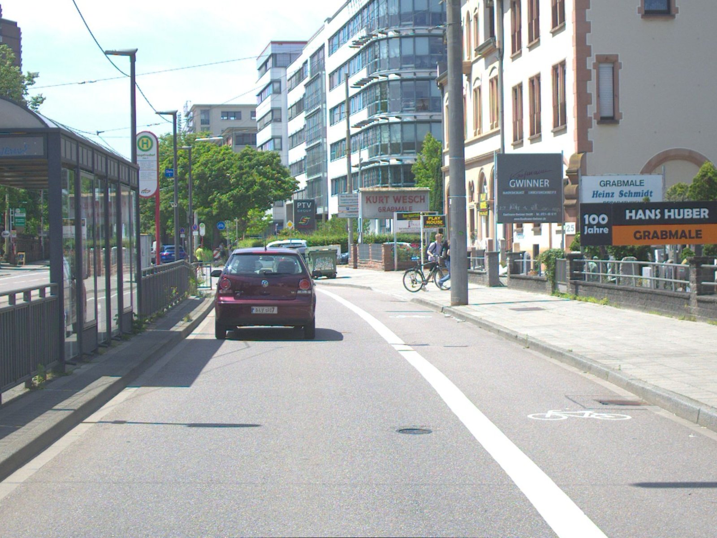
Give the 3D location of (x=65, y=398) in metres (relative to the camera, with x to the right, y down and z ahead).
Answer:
(-2.74, 1.20, 14.35)

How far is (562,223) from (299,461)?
38630mm

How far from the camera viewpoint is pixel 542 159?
48846mm

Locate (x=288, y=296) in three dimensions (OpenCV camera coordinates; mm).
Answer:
(-1073, 420, 23629)

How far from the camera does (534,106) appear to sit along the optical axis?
5797 cm

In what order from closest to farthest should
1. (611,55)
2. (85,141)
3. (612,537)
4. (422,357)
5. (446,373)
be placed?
(612,537) → (85,141) → (446,373) → (422,357) → (611,55)

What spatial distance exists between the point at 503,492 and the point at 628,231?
2691 centimetres

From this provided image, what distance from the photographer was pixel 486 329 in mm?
28053

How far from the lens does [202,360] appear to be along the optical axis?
20.5 meters

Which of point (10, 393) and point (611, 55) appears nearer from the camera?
point (10, 393)

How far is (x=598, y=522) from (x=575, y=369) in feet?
35.0

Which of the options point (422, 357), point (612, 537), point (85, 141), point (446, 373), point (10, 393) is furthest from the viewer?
point (422, 357)

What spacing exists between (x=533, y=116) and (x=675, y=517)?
164 ft

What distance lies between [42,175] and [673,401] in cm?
862

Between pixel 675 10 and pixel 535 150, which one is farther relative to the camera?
pixel 535 150

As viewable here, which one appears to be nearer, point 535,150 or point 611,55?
point 611,55

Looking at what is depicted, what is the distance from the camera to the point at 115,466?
10874 mm

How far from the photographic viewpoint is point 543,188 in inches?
1923

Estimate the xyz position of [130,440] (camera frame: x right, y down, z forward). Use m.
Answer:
(-1.81, 1.34, 12.15)

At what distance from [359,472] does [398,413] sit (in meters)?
3.67

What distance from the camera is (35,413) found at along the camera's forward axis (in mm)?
13160

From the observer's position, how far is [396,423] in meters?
13.3

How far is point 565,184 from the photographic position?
48.9m
